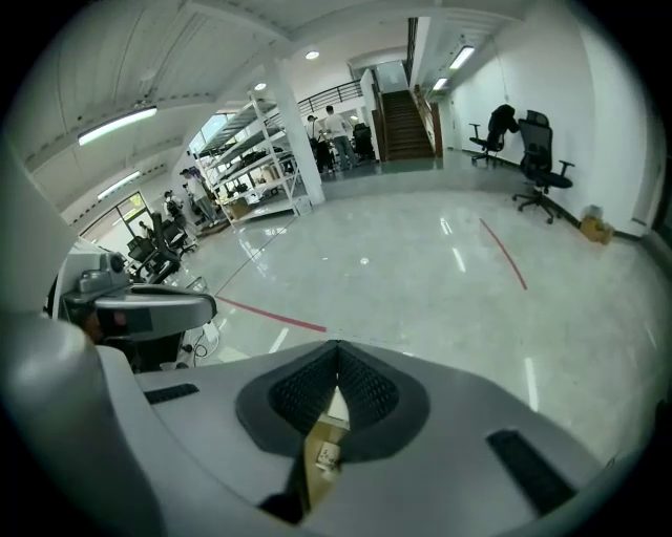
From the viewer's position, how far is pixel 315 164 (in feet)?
7.799

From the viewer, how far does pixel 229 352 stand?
78.5 centimetres

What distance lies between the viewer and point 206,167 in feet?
7.695

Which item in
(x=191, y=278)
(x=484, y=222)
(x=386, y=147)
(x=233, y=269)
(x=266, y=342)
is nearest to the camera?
(x=266, y=342)

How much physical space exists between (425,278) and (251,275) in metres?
1.448

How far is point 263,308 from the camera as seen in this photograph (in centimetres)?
101.4

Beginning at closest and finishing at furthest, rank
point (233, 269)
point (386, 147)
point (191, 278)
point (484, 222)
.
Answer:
point (484, 222)
point (233, 269)
point (191, 278)
point (386, 147)

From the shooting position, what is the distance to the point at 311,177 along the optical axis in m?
2.432

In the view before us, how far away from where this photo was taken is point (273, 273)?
132.9 cm

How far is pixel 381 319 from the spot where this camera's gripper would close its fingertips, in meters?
0.719

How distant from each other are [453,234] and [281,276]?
4.747ft

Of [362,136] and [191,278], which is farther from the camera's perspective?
[362,136]

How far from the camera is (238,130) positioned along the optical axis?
7.036ft

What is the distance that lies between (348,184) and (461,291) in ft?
7.523

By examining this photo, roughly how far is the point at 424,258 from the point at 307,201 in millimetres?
1934

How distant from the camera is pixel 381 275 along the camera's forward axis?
0.990 m

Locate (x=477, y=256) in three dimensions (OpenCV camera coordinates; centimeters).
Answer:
(93.9, -6.3, 87.4)

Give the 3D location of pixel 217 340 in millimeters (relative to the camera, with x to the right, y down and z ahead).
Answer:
(-823, 510, 870)

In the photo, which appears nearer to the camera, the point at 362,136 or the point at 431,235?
the point at 431,235

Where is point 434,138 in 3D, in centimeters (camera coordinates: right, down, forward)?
(217.7, -289.5, 271.1)

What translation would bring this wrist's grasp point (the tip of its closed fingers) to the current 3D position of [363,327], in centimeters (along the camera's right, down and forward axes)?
(13.1, 25.3, 63.8)

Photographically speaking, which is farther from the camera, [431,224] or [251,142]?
[251,142]

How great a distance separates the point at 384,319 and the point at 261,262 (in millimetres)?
1319

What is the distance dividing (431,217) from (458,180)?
113.8 cm

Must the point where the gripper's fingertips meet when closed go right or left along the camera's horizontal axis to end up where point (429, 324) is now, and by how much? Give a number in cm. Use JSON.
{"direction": "right", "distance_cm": 43.5}

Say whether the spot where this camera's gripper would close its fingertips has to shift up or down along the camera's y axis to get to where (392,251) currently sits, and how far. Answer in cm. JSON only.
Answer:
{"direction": "up", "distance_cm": 16.3}

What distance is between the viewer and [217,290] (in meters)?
1.365
